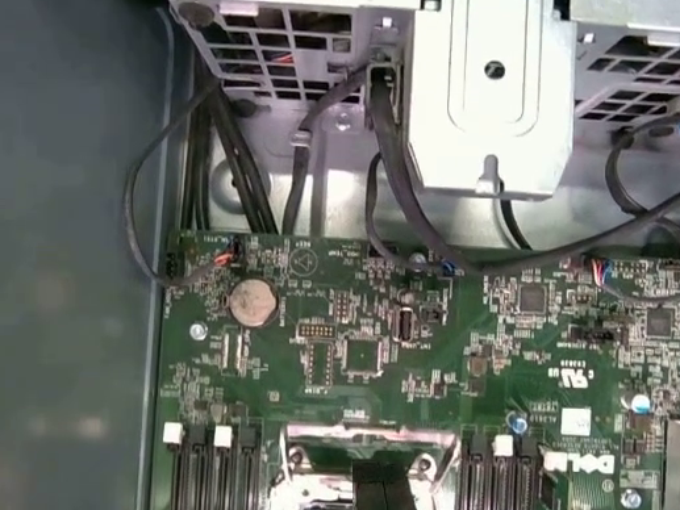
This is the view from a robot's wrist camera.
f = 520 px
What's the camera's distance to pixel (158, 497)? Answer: around 222 millimeters
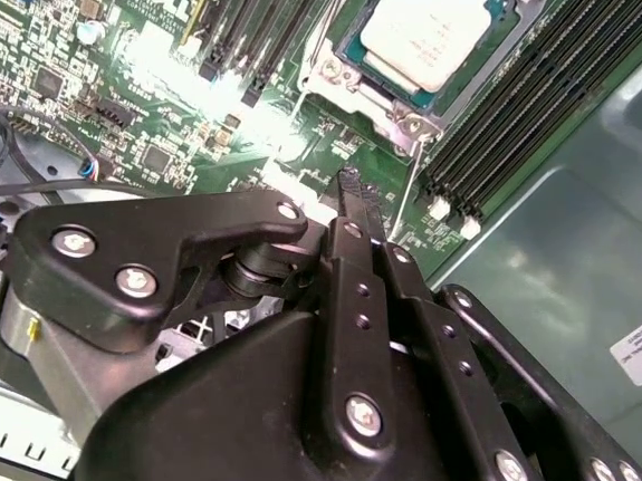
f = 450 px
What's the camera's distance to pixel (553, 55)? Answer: around 192 millimeters
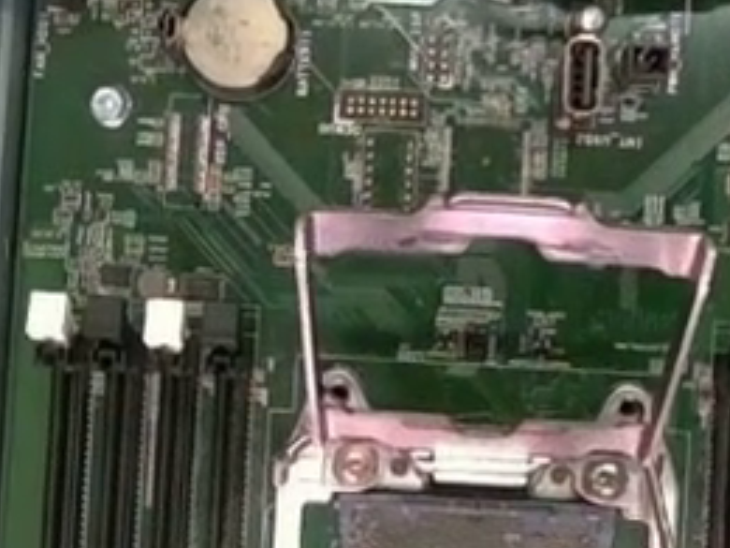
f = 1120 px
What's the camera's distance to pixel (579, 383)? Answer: around 210 millimeters
